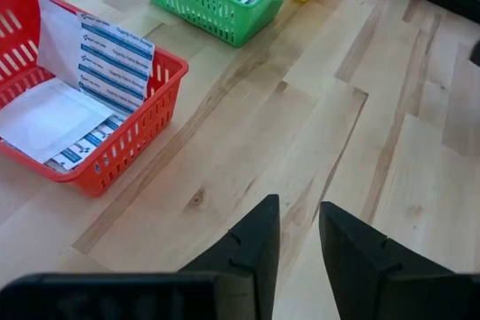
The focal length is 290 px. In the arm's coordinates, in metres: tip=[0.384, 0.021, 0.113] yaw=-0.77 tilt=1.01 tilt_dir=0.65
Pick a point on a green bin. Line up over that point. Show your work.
Green bin: pixel (230, 19)
Going straight down, the gripper lands at: (251, 281)
Gap right in the picture: about -0.040 m
Gap up in the picture: about 0.226 m
Picture right, in the arm's axes = (cos(yaw), sin(yaw)) = (cos(-0.77), sin(-0.77)) = (0.718, -0.696)
Picture up, in the arm's axes = (-sin(yaw), cos(yaw)) = (0.696, 0.718)
Move = gap right * picture right + gap up * picture up = -0.040 * (0.718, -0.696) + 0.226 * (0.696, 0.718) = (0.129, 0.190) m
Target = tip + move = (0.384, 0.021) + (0.129, 0.190) = (0.513, 0.211) m
Length of the move = sqrt(0.129^2 + 0.190^2) = 0.230 m
Lined up already (within 0.02 m)? 0.230 >= 0.02, so no
